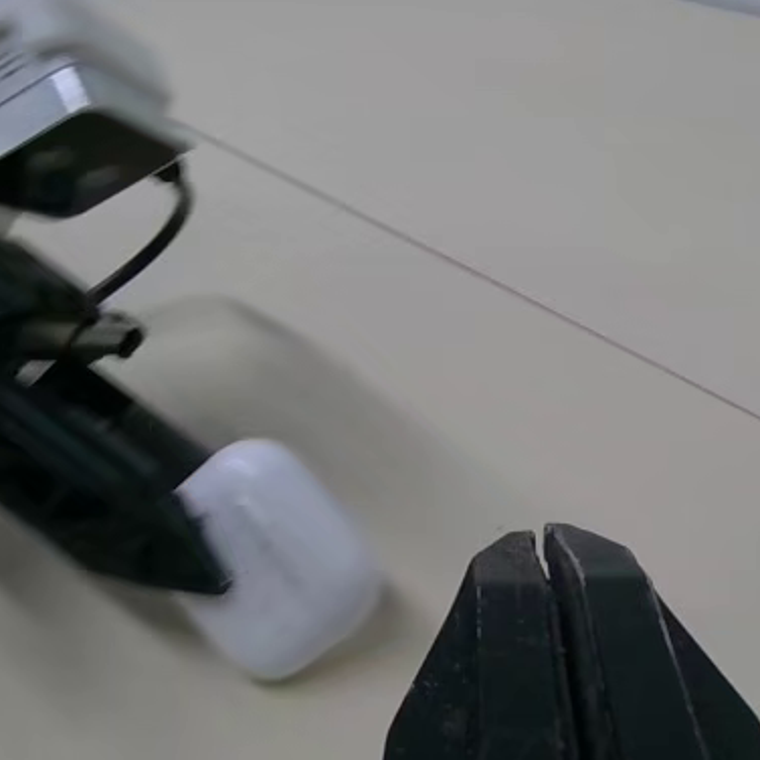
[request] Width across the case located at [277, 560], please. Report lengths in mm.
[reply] 45 mm.
